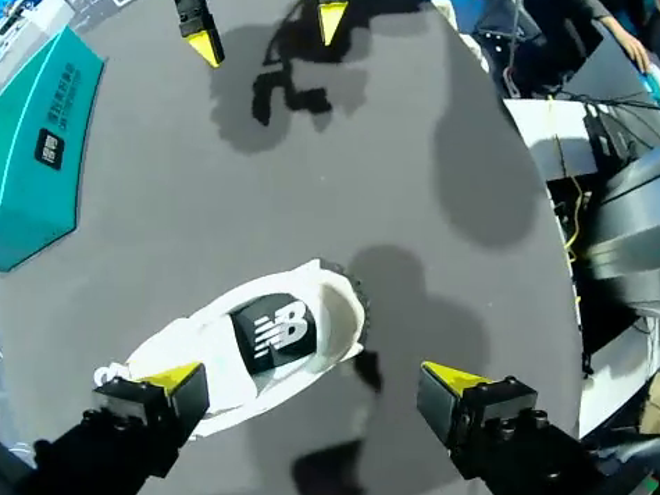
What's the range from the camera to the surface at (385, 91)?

roughly 0.310 metres

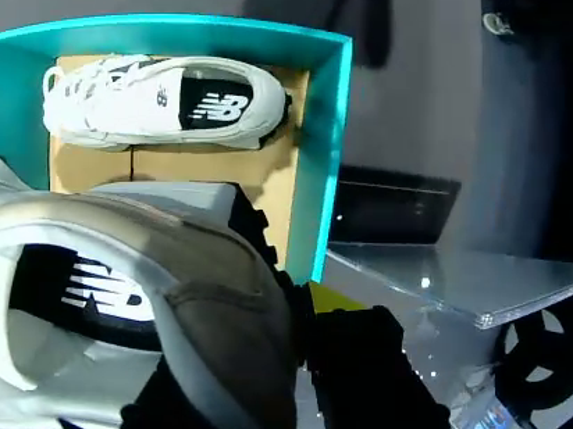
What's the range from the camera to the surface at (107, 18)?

roughly 0.163 metres

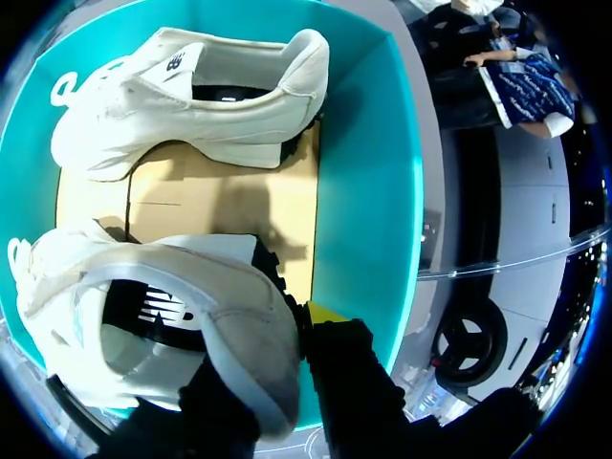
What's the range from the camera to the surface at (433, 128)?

roughly 0.304 metres

